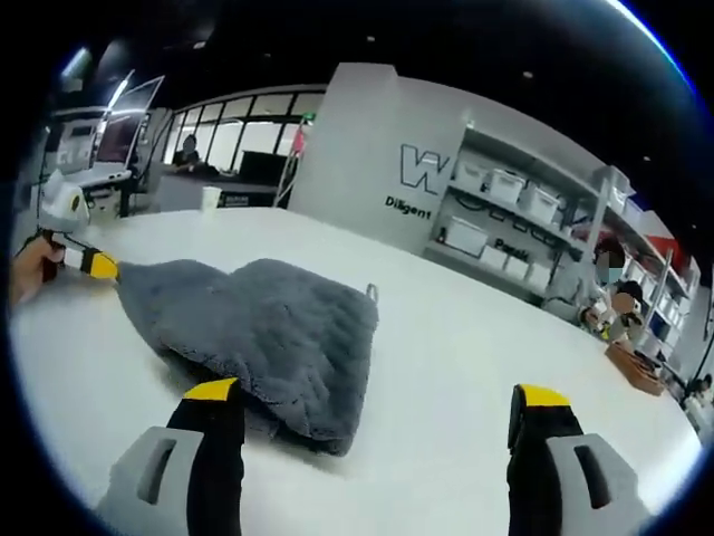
Need depth of the point at <405, 384> from the camera. No need to be exact. Don't use digits. -> Twenty-four centimetres.
what is distance of the point at <190, 143> to the camera
No need to be exact. Don't use digits. -> Two hundred eight centimetres.
Which is closer to the camera if you compare the point at <476, 156> and the point at <277, 422>? -> The point at <277, 422>.
between the point at <302, 84> and the point at <469, 299> which is further from camera -> The point at <302, 84>.
